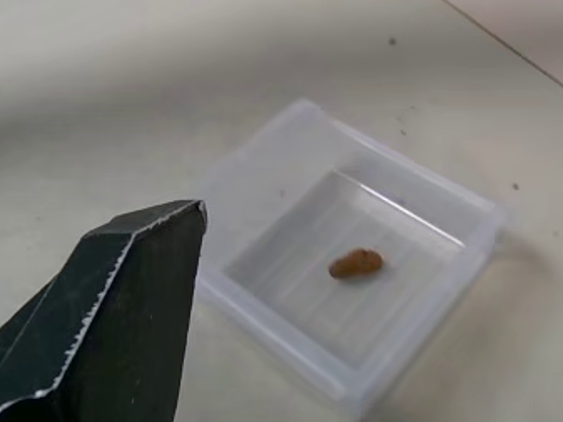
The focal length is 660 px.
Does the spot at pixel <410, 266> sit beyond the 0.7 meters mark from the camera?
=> Nope.
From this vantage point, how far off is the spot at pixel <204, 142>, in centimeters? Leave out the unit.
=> 33.7
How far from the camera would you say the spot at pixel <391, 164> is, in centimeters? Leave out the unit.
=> 30.2
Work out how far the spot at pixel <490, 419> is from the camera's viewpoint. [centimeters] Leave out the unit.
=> 23.3
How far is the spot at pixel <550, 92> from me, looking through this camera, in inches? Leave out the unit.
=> 12.9
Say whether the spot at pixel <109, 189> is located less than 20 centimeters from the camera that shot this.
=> Nope.
